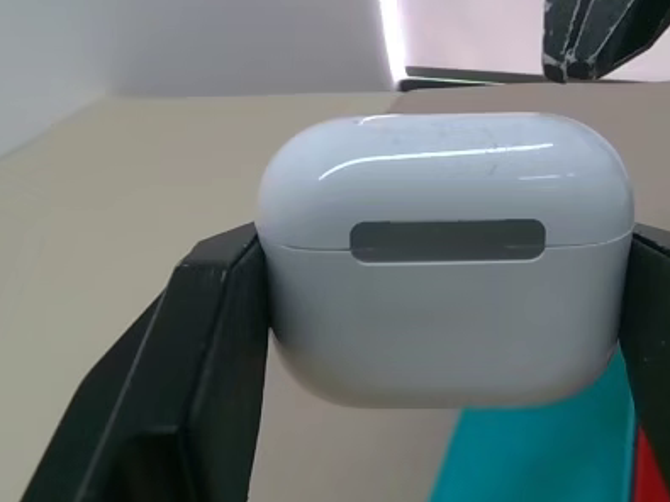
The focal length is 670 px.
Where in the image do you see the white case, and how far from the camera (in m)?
[445,251], 0.085 m

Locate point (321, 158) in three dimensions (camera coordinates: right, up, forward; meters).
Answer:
(-0.002, 0.011, 0.081)

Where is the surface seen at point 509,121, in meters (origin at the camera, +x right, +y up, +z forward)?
(0.022, 0.016, 0.083)

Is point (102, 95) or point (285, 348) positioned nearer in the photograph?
point (285, 348)

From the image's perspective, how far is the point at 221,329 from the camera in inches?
2.91

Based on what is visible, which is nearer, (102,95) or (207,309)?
(207,309)

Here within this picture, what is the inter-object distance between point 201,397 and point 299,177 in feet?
0.10

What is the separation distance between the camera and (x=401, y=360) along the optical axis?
93mm

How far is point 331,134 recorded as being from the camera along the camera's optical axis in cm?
8.3

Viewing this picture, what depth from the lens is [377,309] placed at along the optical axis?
0.293 feet

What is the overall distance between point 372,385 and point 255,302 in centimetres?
2.1

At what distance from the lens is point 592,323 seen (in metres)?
0.09

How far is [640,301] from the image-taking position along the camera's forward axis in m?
0.09

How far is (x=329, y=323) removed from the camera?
9.1 centimetres

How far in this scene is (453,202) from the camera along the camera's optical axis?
8.2cm

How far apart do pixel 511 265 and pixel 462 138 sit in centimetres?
1.8

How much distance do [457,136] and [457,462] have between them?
22.9 cm
